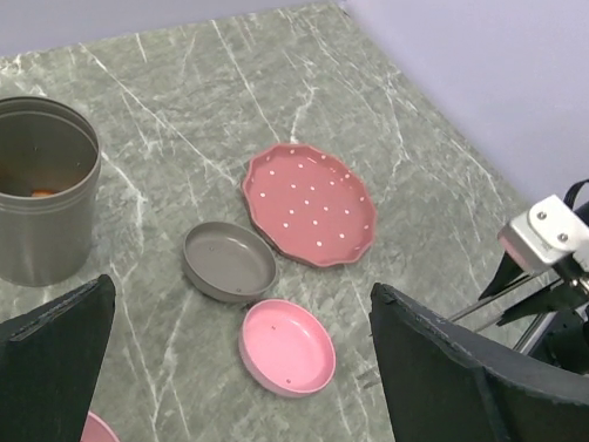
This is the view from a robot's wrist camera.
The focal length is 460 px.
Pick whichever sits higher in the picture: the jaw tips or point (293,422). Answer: the jaw tips
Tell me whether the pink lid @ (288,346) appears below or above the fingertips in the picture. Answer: below
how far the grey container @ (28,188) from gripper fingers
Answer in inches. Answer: 15.7
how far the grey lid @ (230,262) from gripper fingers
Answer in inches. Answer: 16.0
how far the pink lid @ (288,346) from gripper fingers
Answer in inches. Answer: 15.0
